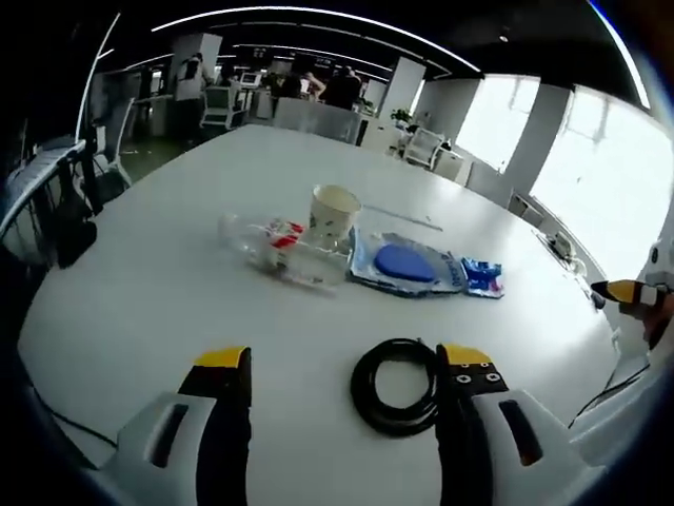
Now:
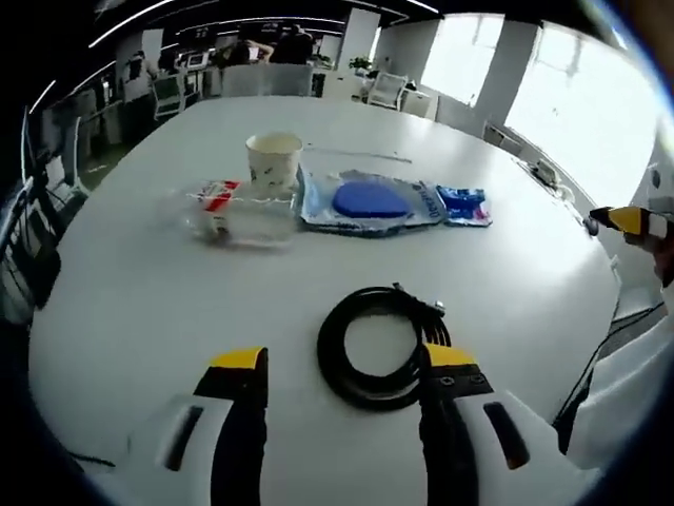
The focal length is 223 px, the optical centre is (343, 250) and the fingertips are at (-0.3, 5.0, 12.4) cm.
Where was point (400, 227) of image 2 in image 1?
[428, 291]
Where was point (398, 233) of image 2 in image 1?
[426, 296]
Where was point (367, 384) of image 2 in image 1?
[390, 413]
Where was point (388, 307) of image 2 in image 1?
[410, 356]
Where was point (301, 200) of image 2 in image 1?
[353, 255]
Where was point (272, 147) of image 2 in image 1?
[335, 202]
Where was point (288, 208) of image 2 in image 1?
[345, 261]
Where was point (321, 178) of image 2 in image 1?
[366, 236]
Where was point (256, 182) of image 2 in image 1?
[316, 230]
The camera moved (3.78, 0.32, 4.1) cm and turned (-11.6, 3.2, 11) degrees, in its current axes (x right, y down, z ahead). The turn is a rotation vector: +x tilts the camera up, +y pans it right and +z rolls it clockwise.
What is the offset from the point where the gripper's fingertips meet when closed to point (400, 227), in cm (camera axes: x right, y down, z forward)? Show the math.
Same point in image 1: (428, 291)
Lens distortion: too large to triangulate
Depth ≈ 27.8 cm
Right of the camera ≈ 7.3 cm
Down from the camera ≈ -3.0 cm
From the fingertips = (right, down, depth) - fingertips = (7.3, -3.0, 27.8) - (-0.3, 5.0, 12.4) = (7.6, -8.0, 15.4) cm
Between the fingers? no
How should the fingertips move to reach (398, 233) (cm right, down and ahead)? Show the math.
Same point in image 1: (426, 296)
Lens distortion: too large to triangulate
Depth ≈ 28.3 cm
Right of the camera ≈ 7.1 cm
Down from the camera ≈ -2.3 cm
From the fingertips = (right, down, depth) - fingertips = (7.1, -2.3, 28.3) - (-0.3, 5.0, 12.4) = (7.4, -7.3, 15.9) cm
Between the fingers? no
